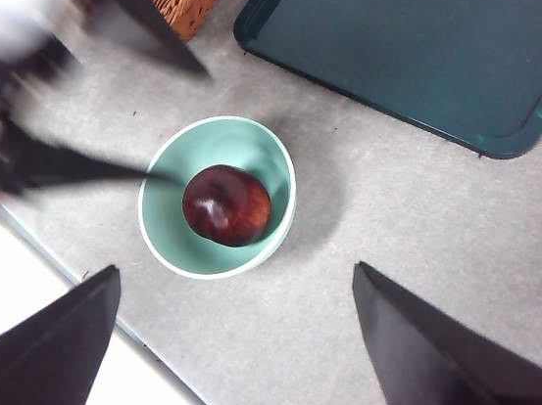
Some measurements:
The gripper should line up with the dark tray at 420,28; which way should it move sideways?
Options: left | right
right
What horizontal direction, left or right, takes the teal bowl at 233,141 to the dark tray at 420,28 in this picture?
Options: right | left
right
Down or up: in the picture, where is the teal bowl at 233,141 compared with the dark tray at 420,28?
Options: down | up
down
